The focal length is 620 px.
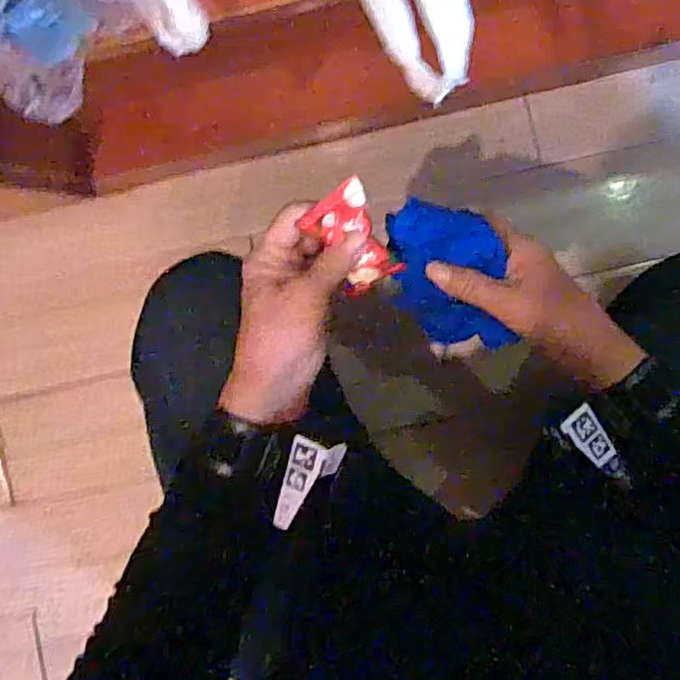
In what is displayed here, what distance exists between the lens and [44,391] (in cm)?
100.6

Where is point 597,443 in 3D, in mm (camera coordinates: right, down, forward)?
(169, 63, 399)

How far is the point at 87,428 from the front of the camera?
39.84 inches

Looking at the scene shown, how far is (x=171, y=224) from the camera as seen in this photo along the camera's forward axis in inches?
37.87

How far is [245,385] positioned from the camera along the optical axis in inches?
16.73

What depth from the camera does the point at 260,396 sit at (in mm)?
426

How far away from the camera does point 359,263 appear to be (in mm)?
441

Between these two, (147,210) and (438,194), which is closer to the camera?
(438,194)

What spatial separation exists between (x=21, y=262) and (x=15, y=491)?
1.064 feet

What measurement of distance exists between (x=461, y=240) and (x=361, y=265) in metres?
0.074

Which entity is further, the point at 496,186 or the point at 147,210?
the point at 147,210

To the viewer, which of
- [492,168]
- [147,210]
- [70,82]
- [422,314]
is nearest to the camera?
[70,82]

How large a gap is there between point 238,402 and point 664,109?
677 mm

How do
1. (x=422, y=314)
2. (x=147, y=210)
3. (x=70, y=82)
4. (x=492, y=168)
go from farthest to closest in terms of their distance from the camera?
(x=147, y=210)
(x=492, y=168)
(x=422, y=314)
(x=70, y=82)

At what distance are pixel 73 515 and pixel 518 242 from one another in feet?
2.697

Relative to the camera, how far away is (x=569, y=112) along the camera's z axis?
0.753 metres

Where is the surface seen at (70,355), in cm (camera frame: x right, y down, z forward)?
(-39.0, 0.7, 100.2)

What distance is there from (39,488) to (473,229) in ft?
2.682

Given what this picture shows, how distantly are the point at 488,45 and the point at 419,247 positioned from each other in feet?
1.471

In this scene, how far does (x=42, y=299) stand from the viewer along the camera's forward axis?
38.47 inches

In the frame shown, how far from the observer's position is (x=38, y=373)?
1003 millimetres

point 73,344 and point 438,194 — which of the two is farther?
point 73,344

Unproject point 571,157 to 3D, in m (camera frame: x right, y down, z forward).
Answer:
(0.313, -0.249, 0.773)
